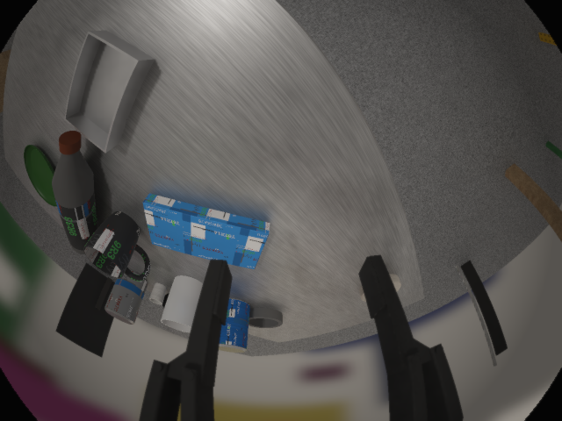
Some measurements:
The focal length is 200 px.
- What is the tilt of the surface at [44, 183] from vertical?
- Approx. 89°
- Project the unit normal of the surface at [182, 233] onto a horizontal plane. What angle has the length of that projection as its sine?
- Approx. 0°
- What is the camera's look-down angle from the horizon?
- Approx. 50°
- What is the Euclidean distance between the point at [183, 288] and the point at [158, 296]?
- Approx. 0.10 metres
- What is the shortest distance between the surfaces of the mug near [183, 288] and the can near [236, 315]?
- Approx. 0.04 metres
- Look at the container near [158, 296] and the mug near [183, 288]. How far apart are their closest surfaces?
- Approx. 0.03 metres
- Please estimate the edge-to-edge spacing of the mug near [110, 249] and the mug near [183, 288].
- Approx. 0.07 metres
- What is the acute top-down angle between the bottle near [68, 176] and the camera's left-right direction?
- Approx. 56°
